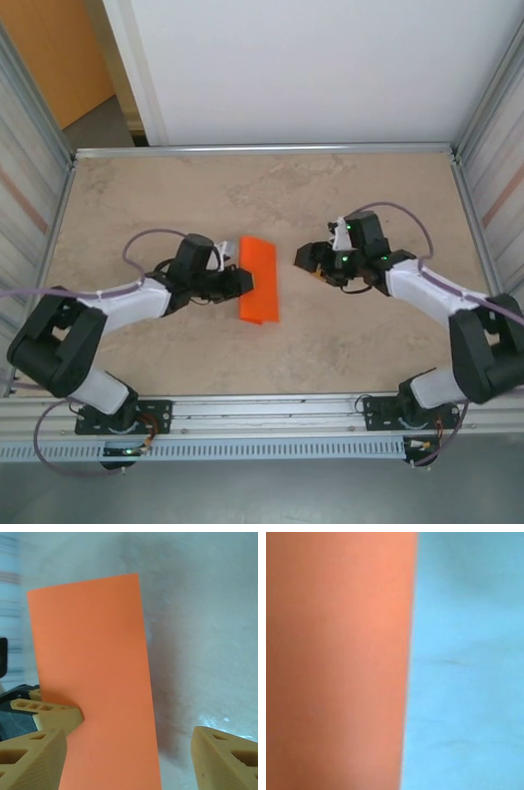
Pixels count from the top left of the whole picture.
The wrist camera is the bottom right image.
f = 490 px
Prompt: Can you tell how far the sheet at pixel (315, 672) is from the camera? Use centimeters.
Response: 4.1

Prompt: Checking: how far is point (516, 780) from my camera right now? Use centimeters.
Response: 35.8

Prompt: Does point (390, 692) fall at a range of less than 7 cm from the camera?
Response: Yep.

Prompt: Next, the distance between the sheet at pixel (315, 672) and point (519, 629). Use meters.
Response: 0.332

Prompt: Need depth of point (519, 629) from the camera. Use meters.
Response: 0.359

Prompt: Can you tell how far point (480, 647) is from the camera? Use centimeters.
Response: 30.7

